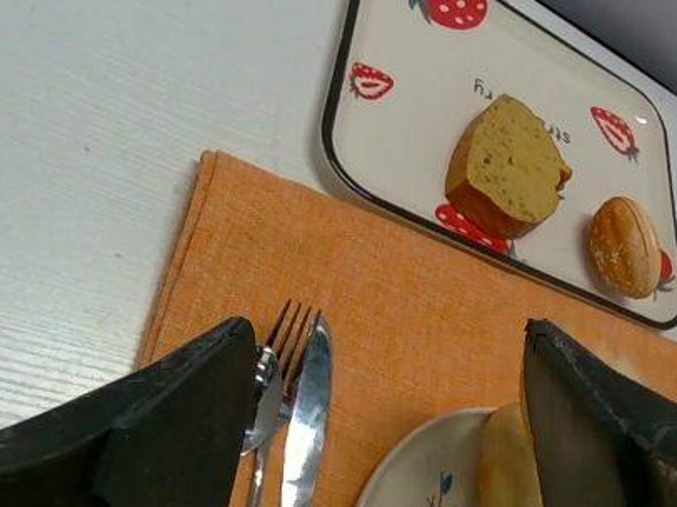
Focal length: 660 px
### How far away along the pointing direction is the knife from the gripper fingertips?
6.5 centimetres

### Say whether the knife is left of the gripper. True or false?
True

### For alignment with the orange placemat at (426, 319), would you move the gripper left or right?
Right

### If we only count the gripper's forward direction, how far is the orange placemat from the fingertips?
15.0 centimetres

